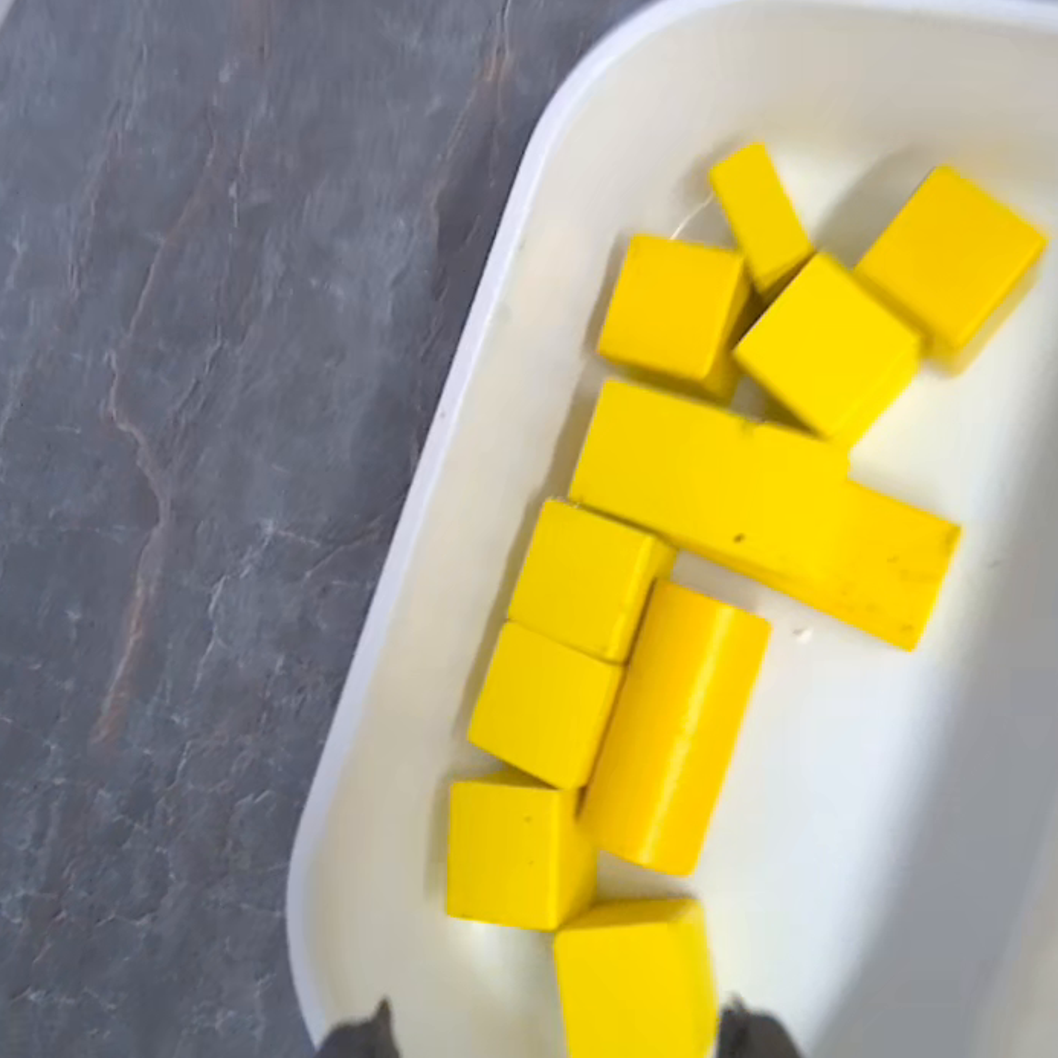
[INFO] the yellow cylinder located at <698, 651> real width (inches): 1.2
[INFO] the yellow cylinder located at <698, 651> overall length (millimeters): 59
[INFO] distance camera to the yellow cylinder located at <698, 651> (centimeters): 24.0
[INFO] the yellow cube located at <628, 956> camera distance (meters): 0.234
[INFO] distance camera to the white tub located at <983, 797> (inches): 9.6
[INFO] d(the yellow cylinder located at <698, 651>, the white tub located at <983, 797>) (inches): 3.0
